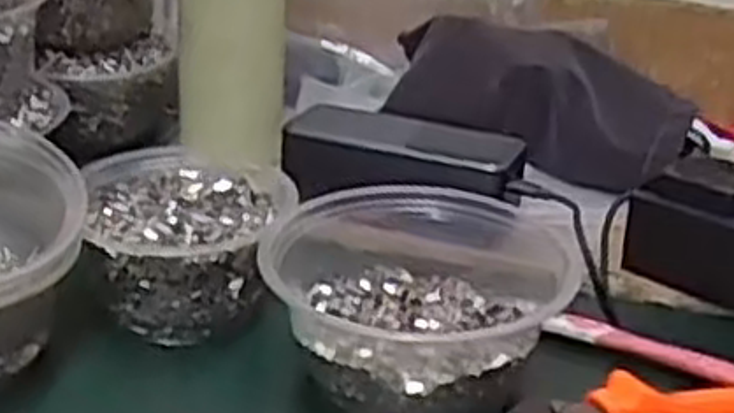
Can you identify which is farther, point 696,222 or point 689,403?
point 696,222

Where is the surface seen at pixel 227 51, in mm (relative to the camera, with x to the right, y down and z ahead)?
(-78, -86, 650)

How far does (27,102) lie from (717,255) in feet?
1.21

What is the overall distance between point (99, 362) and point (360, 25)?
1.220 feet

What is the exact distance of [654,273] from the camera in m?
0.61

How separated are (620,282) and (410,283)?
116 mm

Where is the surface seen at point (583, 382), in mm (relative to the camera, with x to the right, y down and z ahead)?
(100, 82, 566)

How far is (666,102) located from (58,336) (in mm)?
369

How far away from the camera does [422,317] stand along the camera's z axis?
1.841 feet

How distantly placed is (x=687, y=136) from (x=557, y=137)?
73mm

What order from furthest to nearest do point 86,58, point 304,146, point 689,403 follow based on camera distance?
1. point 86,58
2. point 304,146
3. point 689,403

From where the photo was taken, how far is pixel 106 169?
0.59m

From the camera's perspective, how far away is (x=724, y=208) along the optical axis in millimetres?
582

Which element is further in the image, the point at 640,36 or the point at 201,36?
the point at 640,36

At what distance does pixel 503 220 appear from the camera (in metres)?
0.57

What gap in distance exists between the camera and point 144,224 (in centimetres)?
55.6

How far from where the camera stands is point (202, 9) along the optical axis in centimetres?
66.5

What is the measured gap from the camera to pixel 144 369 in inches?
21.75

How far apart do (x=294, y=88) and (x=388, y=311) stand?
0.28 m

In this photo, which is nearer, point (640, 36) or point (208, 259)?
point (208, 259)

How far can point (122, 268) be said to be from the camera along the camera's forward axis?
1.736 ft

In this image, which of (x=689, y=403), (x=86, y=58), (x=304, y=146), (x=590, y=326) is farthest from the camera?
(x=86, y=58)

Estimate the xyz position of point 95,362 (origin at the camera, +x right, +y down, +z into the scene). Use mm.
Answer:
(-128, 74, 546)
